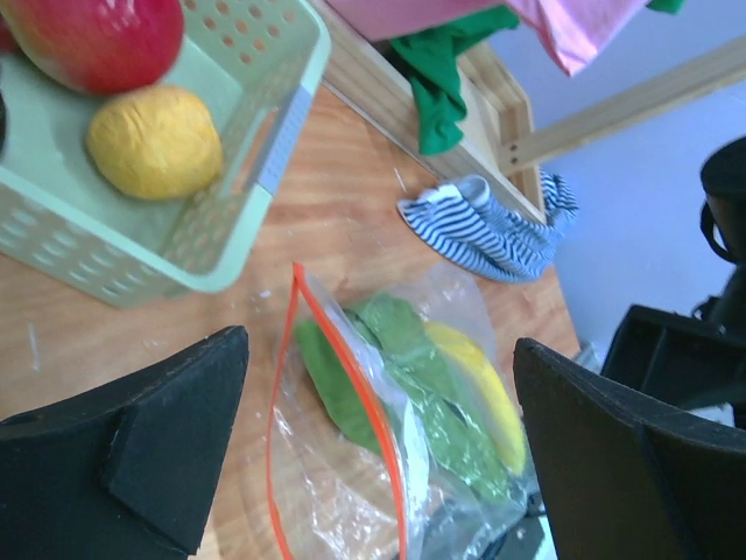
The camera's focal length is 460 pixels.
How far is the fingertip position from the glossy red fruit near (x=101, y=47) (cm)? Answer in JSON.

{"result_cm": 18.1}

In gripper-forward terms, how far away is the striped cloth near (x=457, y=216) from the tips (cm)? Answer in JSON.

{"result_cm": 28.0}

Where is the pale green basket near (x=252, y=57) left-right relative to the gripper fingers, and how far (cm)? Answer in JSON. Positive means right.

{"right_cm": -9.3}

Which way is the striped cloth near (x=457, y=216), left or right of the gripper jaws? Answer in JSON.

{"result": "right"}

